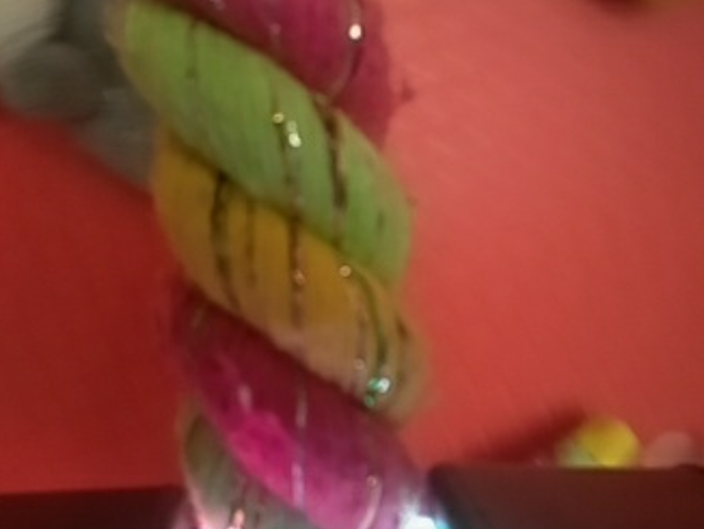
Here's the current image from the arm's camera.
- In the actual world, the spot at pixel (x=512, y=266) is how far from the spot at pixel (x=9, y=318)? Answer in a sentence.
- The vector from the spot at pixel (x=512, y=266) to the spot at pixel (x=9, y=318) has a length of 114 mm.
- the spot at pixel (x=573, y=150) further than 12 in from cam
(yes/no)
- no
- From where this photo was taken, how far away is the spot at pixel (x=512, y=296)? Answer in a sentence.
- In this image, the depth of the spot at pixel (x=512, y=296) is roughly 167 mm.
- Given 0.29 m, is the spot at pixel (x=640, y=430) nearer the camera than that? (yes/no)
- yes
